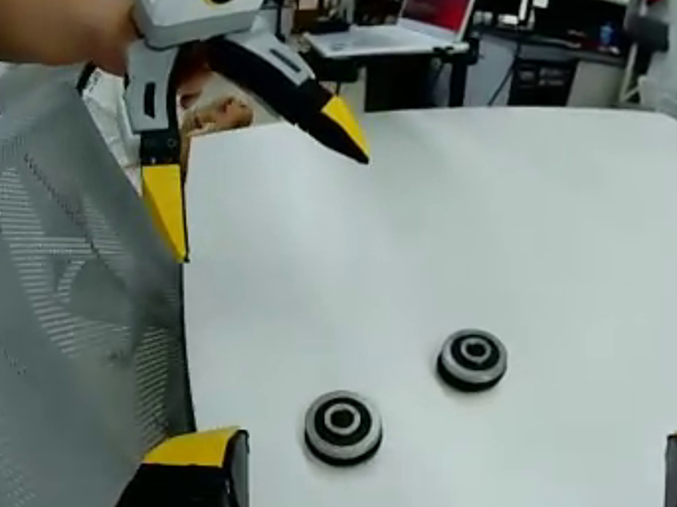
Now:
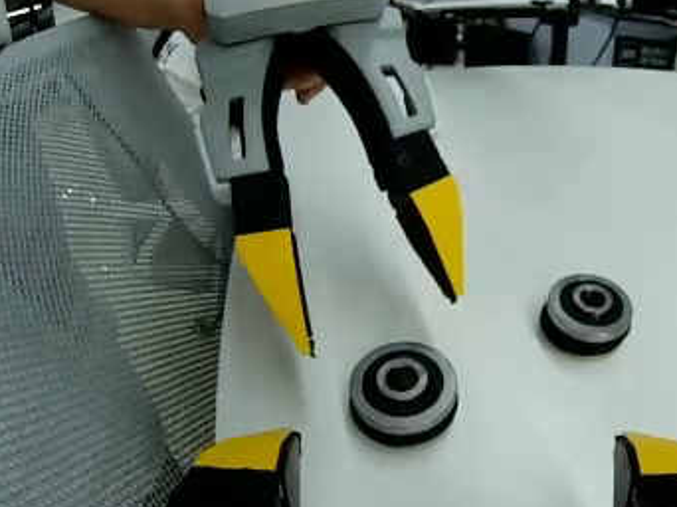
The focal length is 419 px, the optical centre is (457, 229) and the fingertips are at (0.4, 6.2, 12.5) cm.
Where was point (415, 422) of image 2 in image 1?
[354, 449]
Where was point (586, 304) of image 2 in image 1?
[471, 354]
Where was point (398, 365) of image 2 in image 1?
[339, 409]
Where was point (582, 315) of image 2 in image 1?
[468, 363]
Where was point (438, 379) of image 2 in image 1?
[367, 418]
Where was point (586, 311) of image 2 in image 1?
[471, 360]
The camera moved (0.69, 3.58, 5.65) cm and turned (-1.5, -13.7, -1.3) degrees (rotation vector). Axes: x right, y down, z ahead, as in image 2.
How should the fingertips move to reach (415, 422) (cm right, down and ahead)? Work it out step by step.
Match in image 1: (354, 449)
Lens distortion: too large to triangulate
Depth by eye ≈ 13.9 cm
Right of the camera ≈ -1.5 cm
Down from the camera ≈ 6.9 cm
From the fingertips = (right, down, depth) - fingertips = (-1.5, 6.9, 13.9) - (0.4, 6.2, 12.5) = (-1.9, 0.7, 1.4) cm
Would closing now pinch that exact spot? maybe
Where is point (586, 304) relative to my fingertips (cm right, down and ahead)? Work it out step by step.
Match in image 1: (471, 354)
Lens distortion: small
Without the rotation = (471, 354) rotated by (1.5, 13.7, 1.3) degrees = (571, 348)
Disparity in y = 348 - 304 = 44 px
Pixels from centre = 348 - 229 = 119 px
Depth = (focal length × move down - pixels from centre × move ahead) / disparity = (419 × 3.58 - 119 × 5.65) / 44 = (1500.02 - 672.35) / 44 = 827.67 / 44 = 18.8 cm
Right of the camera ≈ 6.1 cm
Down from the camera ≈ 3.5 cm
From the fingertips = (right, down, depth) - fingertips = (6.1, 3.5, 18.8) - (0.4, 6.2, 12.5) = (5.7, -2.7, 6.3) cm
Would closing now pinch that exact spot? no
